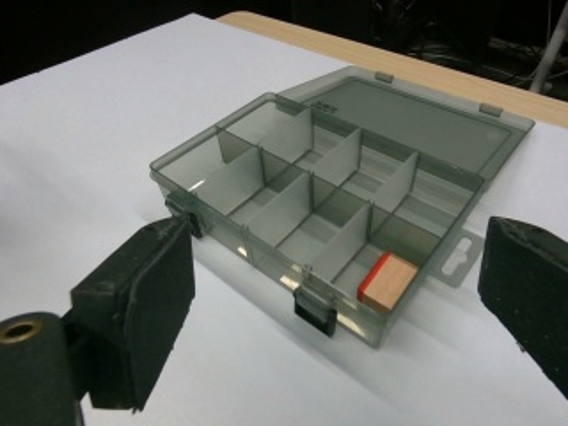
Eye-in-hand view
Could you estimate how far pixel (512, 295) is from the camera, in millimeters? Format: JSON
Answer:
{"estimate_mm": 81}
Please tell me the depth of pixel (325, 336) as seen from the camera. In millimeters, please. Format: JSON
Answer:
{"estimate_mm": 224}
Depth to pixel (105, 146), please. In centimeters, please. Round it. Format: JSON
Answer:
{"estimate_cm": 37}
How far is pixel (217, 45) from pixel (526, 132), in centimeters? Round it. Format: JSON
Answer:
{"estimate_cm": 39}
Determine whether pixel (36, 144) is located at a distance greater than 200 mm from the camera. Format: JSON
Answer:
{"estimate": true}
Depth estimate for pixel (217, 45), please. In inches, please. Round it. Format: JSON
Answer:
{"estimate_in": 20}
